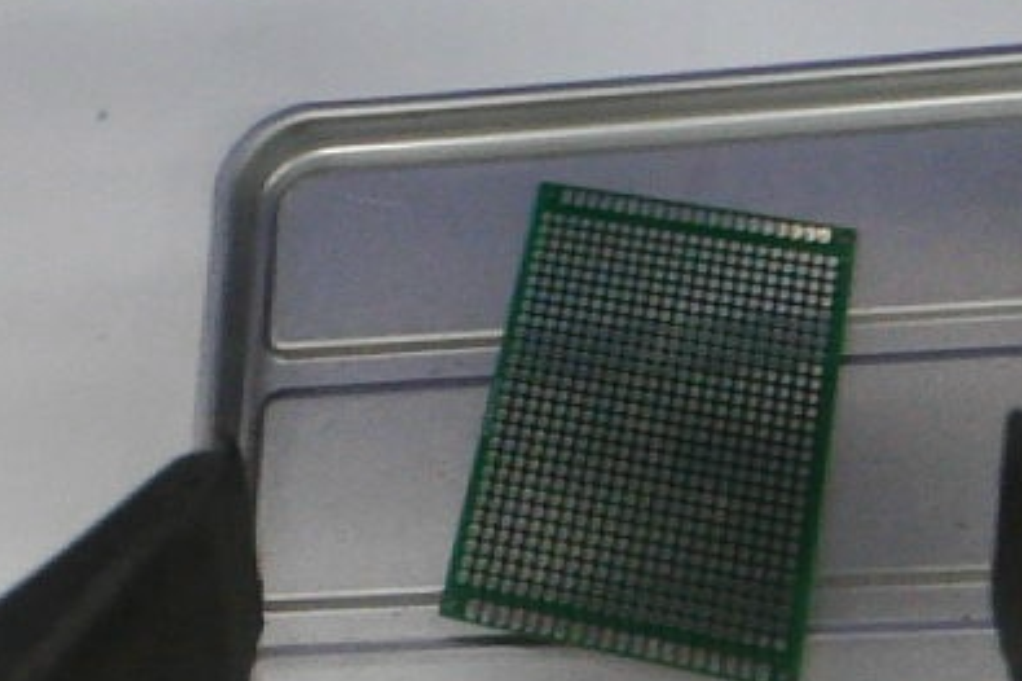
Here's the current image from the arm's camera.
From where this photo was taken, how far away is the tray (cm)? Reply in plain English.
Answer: Looking through the camera, the tray is about 25.2 centimeters away.
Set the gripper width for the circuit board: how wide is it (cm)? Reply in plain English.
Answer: Measured across, the circuit board comes to 6.1 centimeters.
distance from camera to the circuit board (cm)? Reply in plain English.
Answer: By my estimate, the circuit board is 22.4 centimeters from the camera.
